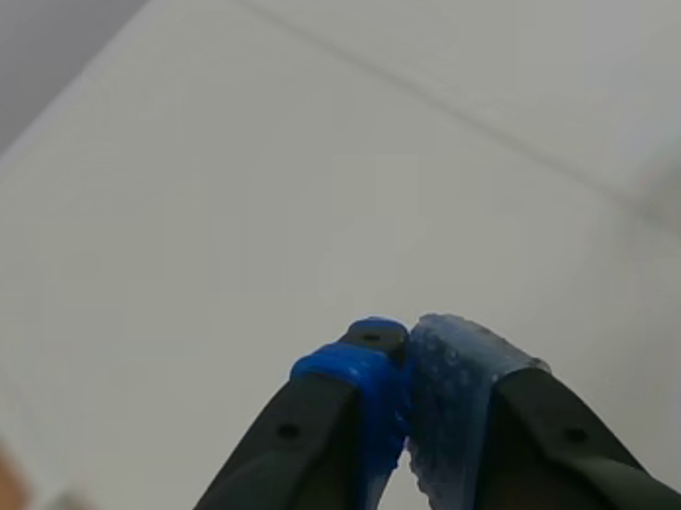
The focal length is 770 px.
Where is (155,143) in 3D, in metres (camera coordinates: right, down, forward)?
(-0.107, -0.064, 0.453)

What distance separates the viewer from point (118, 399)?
373 millimetres

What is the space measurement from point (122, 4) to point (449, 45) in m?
0.355

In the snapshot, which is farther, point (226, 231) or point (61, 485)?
point (226, 231)

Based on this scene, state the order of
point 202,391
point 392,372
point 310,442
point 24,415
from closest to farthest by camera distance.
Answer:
point 310,442 → point 392,372 → point 202,391 → point 24,415

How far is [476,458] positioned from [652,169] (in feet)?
0.855

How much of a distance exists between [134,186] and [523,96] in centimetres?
21.8

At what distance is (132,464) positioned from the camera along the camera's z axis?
0.351m

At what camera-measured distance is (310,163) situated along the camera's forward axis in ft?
1.322

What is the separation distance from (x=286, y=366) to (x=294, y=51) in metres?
0.192

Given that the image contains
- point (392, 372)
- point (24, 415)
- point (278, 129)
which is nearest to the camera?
point (392, 372)

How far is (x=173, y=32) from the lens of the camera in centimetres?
49.5

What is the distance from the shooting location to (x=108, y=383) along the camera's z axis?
38.0cm

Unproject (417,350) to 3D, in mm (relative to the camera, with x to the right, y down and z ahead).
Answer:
(12, 15, 122)

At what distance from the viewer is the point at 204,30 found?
19.09 inches

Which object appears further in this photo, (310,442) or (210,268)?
(210,268)

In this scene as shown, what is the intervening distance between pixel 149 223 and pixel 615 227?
0.240 m

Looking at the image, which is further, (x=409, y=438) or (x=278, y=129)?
(x=278, y=129)

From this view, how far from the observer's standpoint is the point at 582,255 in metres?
0.324

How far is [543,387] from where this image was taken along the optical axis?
0.100m

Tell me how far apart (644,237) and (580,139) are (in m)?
0.058

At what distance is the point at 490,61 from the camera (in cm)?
39.2

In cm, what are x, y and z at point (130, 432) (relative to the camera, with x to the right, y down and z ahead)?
(-10.0, 8.5, 36.0)
